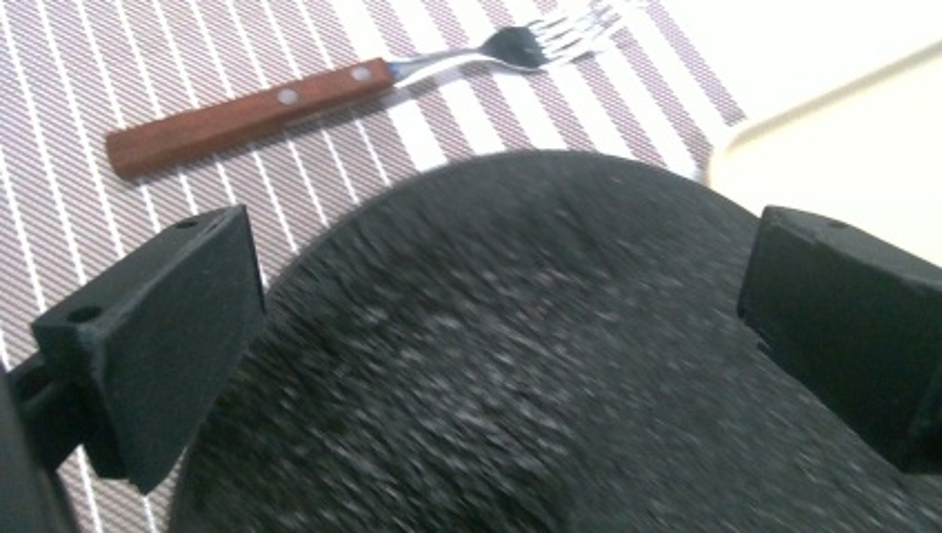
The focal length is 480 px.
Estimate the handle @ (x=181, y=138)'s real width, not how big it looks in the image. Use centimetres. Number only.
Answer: 1.4
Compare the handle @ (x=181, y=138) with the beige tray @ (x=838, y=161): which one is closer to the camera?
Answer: handle
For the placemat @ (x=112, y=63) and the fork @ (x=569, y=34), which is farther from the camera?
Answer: fork
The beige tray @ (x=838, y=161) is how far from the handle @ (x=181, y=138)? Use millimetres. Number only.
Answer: 248
